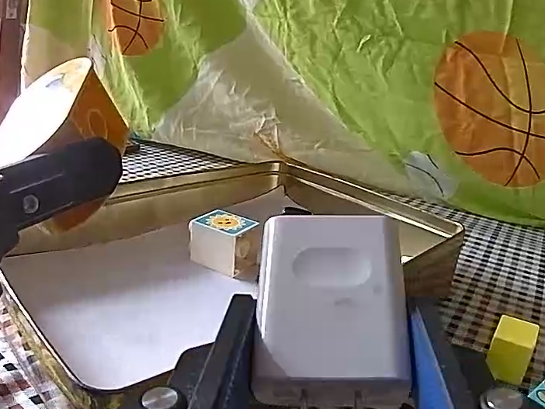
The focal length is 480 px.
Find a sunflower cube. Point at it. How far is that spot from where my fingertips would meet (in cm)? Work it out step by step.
Where the fingertips would meet: at (331, 315), depth ≈ 12.9 cm
Sunflower cube: at (223, 241), depth ≈ 31.3 cm
Forward = object depth - fingertip depth = 31.3 - 12.9 = 18.4 cm
Right of the fingertips ≈ -7.1 cm
Down from the fingertips ≈ 0.2 cm
Total distance = sqrt(forward^2 + right^2 + down^2) = sqrt(18.4^2 + (-7.1)^2 + 0.2^2) = 19.7 cm
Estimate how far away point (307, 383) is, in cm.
9.7
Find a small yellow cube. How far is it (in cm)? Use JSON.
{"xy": [513, 346], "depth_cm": 23.8}
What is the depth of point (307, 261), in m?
0.117
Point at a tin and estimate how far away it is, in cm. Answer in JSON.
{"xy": [431, 251], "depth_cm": 28.9}
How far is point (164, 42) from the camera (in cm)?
61.3
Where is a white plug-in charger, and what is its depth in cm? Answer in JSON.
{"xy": [332, 302], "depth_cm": 11.0}
